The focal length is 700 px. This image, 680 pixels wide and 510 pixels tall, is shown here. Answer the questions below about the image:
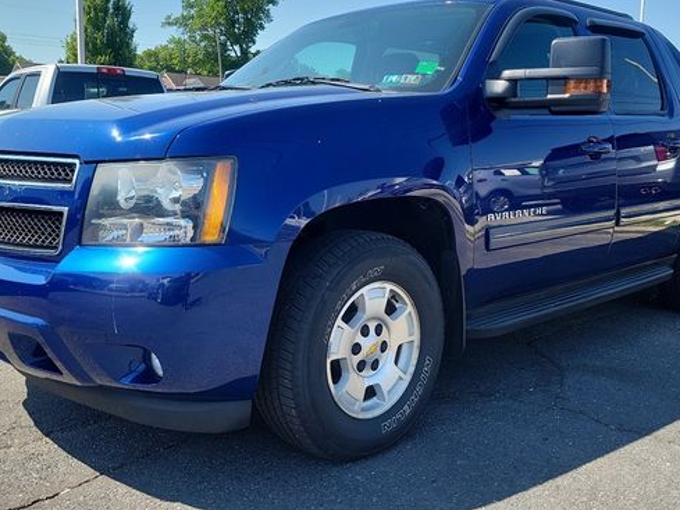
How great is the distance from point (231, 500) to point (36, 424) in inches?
42.3

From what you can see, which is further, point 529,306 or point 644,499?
point 529,306

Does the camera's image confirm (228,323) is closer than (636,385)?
Yes

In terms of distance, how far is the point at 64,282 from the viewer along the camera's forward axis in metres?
2.26

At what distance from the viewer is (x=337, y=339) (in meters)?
2.63

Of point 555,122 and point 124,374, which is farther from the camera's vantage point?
point 555,122

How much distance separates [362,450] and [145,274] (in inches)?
43.8

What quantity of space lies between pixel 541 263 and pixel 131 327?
205 centimetres

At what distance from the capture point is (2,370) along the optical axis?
3.62 metres

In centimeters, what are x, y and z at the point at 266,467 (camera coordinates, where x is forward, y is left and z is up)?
(271, 28, -81)

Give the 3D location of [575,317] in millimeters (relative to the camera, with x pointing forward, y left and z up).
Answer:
(4879, -1632, -433)

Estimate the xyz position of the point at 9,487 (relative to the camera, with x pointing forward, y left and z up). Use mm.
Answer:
(2531, 1167, -817)

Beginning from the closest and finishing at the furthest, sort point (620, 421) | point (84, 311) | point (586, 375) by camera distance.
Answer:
1. point (84, 311)
2. point (620, 421)
3. point (586, 375)

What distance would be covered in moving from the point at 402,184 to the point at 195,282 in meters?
0.93

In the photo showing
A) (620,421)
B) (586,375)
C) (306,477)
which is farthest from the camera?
(586,375)

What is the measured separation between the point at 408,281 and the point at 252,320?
2.40ft

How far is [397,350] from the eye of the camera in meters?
2.86

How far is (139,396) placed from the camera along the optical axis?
2370 millimetres

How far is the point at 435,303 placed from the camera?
9.58 ft

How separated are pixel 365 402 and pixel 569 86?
1.60m

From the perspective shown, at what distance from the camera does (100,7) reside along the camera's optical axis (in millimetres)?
34175

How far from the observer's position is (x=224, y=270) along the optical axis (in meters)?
2.23

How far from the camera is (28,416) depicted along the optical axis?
3.11 m
